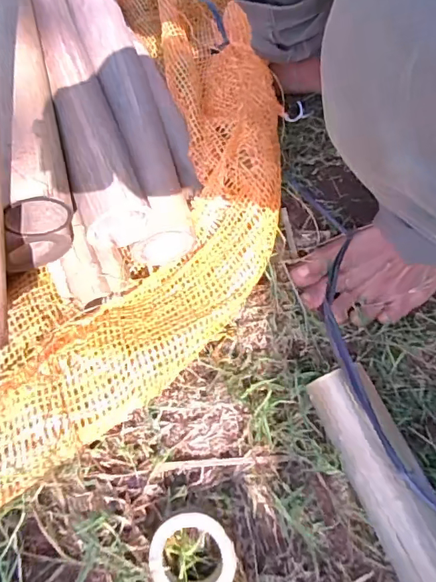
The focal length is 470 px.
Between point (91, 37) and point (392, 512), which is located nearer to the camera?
point (392, 512)

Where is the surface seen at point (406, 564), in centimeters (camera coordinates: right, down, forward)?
(13.3, 18.8, 39.3)

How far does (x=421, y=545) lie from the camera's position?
0.38 metres

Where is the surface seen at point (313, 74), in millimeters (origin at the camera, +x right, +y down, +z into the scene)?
(119, -273, 554)

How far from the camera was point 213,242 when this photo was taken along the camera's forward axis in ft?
1.59

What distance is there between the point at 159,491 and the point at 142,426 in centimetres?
5.3

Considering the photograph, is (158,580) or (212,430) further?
(212,430)

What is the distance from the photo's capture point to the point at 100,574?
42.1 centimetres

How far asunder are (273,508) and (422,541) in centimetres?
11.5

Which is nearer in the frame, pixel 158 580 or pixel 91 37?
pixel 158 580

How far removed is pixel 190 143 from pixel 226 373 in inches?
9.59

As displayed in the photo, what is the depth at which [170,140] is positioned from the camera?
509 millimetres

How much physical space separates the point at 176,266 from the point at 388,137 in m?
0.37

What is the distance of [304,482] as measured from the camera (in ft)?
1.47

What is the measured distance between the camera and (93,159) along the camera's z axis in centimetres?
40.0

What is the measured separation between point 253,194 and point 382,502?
270mm

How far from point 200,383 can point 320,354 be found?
0.12m

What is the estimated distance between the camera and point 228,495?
446mm

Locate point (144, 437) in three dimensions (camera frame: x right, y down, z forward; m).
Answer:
(-0.069, 0.125, 0.454)

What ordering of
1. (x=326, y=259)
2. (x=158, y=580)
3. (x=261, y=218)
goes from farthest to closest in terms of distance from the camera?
(x=326, y=259), (x=261, y=218), (x=158, y=580)

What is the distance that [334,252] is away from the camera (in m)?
0.50

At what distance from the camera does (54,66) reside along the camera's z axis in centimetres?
44.0

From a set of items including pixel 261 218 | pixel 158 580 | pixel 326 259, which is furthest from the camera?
pixel 326 259
